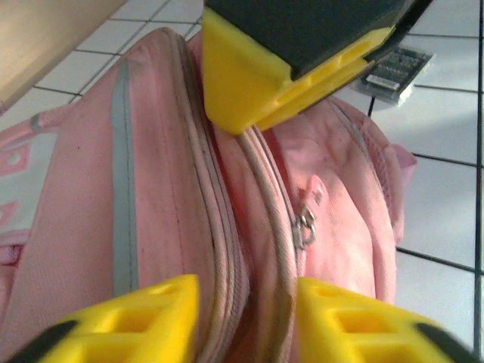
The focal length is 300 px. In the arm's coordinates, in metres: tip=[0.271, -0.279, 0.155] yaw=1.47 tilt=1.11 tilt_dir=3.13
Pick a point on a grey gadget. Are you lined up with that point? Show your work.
Grey gadget: pixel (393, 68)
Spot straight below the gripper: (279, 354)
Error right in the image ~ 0.151 m
Error up in the image ~ 0.279 m
Image right, in the arm's axes = (cos(yaw), sin(yaw)) = (cos(1.47), sin(1.47)) = (0.101, 0.995)
Image up, in the arm's axes = (-sin(yaw), cos(yaw)) = (-0.995, 0.101)
Move = error right * image right + error up * image up = 0.151 * (0.101, 0.995) + 0.279 * (-0.995, 0.101) = (-0.262, 0.178) m
New position = tip + move = (0.271, -0.279) + (-0.262, 0.178) = (0.009, -0.101) m
Length of the move = sqrt((-0.262)**2 + 0.178**2) = 0.317 m
Lined up (within 0.02 m)? 0.317 >= 0.02, so no
